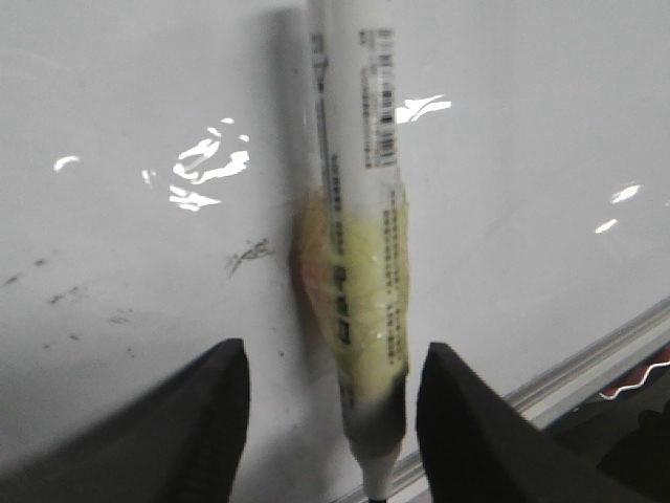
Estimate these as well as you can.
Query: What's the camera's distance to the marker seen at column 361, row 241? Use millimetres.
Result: 102 mm
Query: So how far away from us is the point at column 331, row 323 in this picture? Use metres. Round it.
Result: 0.11 m
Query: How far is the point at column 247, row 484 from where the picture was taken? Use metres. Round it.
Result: 0.13 m
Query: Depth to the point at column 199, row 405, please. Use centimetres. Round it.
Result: 8 cm
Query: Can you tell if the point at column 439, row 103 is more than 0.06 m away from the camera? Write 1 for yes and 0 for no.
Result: 1
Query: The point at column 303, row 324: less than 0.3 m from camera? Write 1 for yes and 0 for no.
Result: 1
